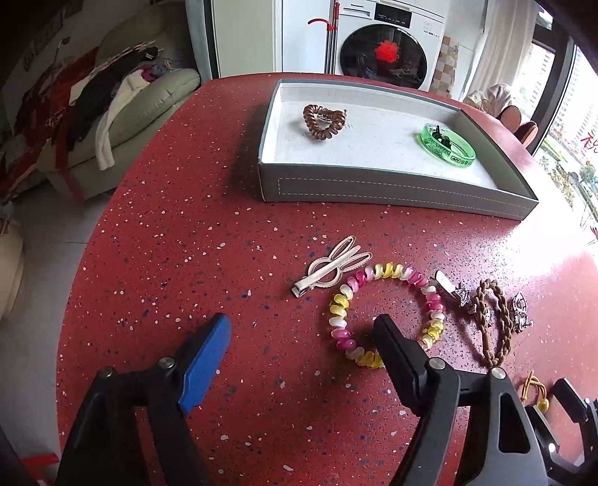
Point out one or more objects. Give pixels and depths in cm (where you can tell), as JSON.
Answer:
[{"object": "green bangle", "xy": [446, 146]}, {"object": "brown spiral hair tie", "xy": [323, 122]}, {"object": "pink-yellow spiral bracelet", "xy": [387, 312]}, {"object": "washing machine", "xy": [385, 45]}, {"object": "brown braided band", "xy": [493, 322]}, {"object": "white rabbit-ear hair clip", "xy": [330, 273], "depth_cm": 13.9}]

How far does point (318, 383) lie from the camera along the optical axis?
4.19 inches

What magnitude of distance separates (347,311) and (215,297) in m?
0.078

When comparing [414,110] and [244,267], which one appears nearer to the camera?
[244,267]

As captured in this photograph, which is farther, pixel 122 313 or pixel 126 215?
pixel 126 215

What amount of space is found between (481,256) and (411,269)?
0.080m

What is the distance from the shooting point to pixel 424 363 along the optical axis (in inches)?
2.76

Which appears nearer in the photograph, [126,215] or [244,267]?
[244,267]

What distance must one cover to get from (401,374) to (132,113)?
1018 millimetres

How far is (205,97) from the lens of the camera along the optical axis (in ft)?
1.013

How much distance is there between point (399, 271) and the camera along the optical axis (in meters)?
0.136

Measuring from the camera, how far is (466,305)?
0.392 ft

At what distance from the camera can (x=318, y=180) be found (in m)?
0.147

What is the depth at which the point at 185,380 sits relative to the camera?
0.063m

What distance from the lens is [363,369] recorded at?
110mm

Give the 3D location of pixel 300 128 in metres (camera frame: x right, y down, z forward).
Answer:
(-0.001, -0.137, 0.222)

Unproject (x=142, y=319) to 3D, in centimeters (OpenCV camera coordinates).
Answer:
(-10.4, 4.2, 12.1)

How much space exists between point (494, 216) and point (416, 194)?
0.114 meters
